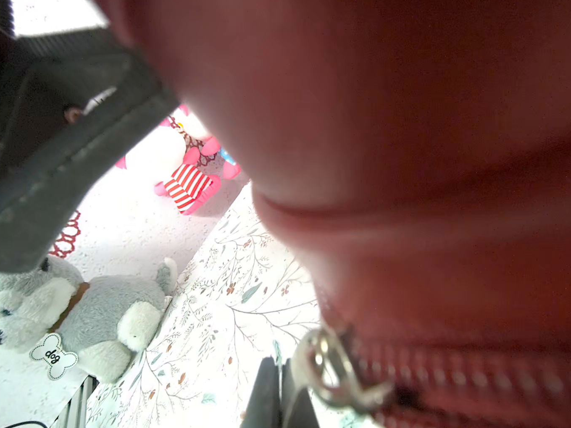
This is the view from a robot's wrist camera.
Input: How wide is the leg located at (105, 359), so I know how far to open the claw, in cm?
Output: roughly 6.3 centimetres
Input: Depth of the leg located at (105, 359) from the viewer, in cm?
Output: It's about 41.4 centimetres away.
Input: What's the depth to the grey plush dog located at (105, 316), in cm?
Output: I'd say 42.0 centimetres.
